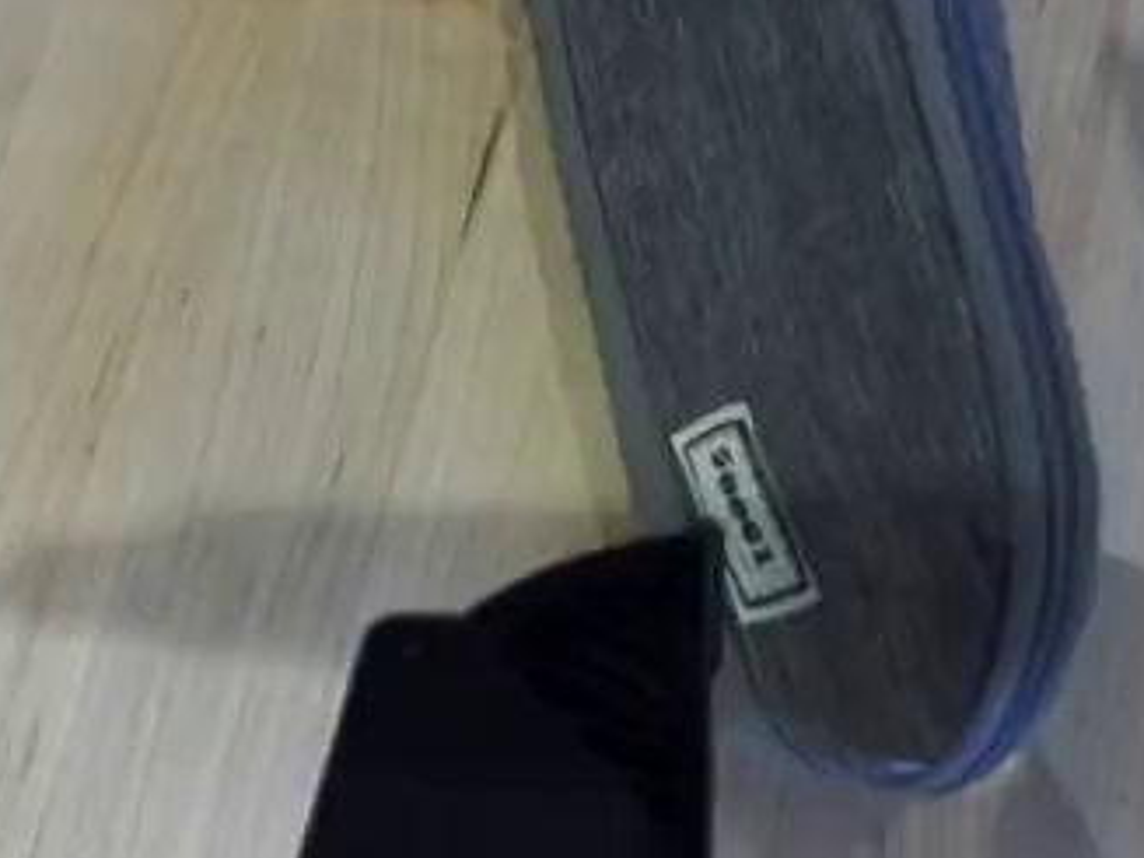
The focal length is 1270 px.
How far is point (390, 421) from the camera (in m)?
0.263
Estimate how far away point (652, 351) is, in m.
0.244
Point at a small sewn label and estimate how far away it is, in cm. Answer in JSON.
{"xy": [718, 446], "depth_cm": 23.2}
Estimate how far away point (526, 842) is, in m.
0.125
